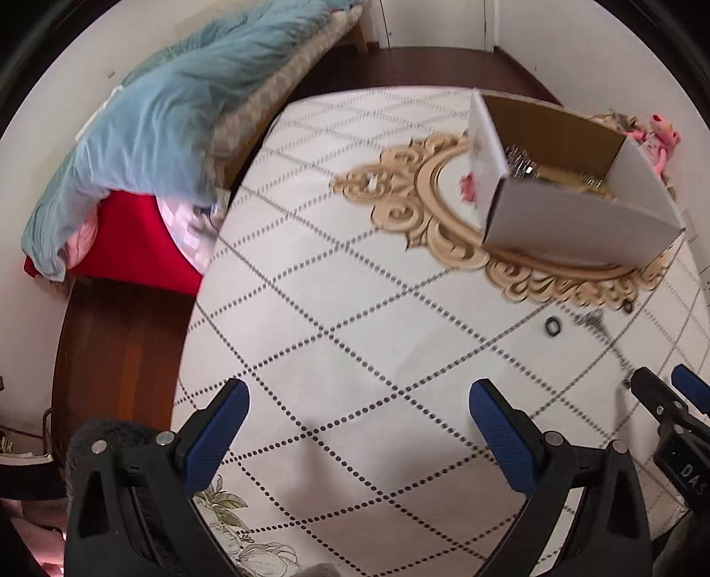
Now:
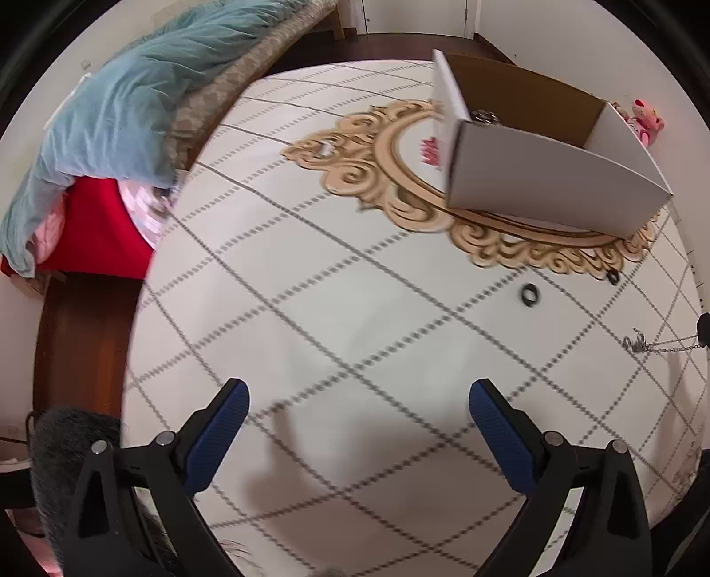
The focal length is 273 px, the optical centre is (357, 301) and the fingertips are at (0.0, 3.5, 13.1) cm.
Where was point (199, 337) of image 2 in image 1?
[256, 359]
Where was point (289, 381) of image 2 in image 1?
[344, 401]
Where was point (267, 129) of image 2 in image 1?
[312, 157]
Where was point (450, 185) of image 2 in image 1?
[488, 227]
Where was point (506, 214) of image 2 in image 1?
[535, 251]
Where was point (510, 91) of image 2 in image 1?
[539, 129]
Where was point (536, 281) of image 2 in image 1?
[559, 313]
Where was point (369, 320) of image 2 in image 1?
[417, 349]
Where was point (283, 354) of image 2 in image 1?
[338, 376]
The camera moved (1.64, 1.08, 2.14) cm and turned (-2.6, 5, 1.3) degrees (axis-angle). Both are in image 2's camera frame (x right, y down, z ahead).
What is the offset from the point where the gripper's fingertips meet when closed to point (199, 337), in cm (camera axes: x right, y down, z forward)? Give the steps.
Match in image 1: (256, 359)
Lens distortion: too large to triangulate
Estimated depth ≈ 15.6 cm
Right of the camera ≈ -10.3 cm
Down from the camera ≈ 2.4 cm
From the fingertips = (right, down, depth) − fingertips = (-10.3, 2.4, 15.6) − (0.0, 3.5, 13.1) = (-10.3, -1.1, 2.5) cm
Is that point where the fingertips would close? no
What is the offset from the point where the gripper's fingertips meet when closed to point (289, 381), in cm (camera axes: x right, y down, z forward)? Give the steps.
Match in image 1: (344, 401)
Lens distortion: too large to triangulate
Estimated depth ≈ 14.1 cm
Right of the camera ≈ -3.7 cm
Down from the camera ≈ 4.4 cm
From the fingertips = (right, down, depth) − fingertips = (-3.7, 4.4, 14.1) − (0.0, 3.5, 13.1) = (-3.7, 0.9, 1.0) cm
Is that point where the fingertips would close? maybe
